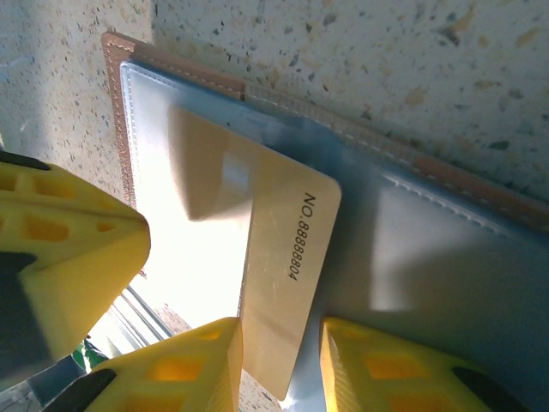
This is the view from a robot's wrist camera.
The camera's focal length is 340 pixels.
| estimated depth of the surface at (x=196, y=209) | 10.2 cm |
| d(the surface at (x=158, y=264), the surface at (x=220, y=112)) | 8.3 cm |
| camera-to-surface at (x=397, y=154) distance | 6.3 cm |
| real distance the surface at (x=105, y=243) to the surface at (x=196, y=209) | 2.7 cm |
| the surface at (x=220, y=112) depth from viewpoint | 8.2 cm |
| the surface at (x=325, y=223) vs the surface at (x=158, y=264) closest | the surface at (x=325, y=223) |
